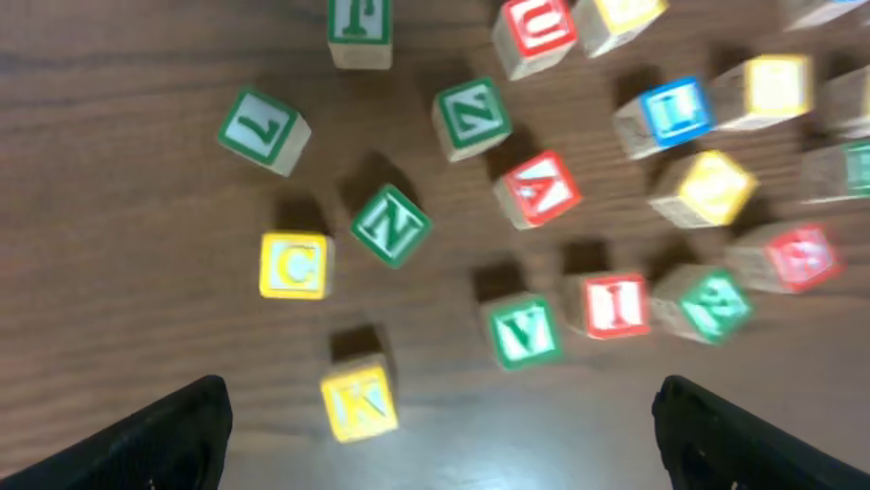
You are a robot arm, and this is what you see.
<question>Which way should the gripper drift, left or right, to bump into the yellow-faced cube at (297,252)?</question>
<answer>Left</answer>
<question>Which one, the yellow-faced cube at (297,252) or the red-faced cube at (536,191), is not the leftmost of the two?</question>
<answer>The red-faced cube</answer>
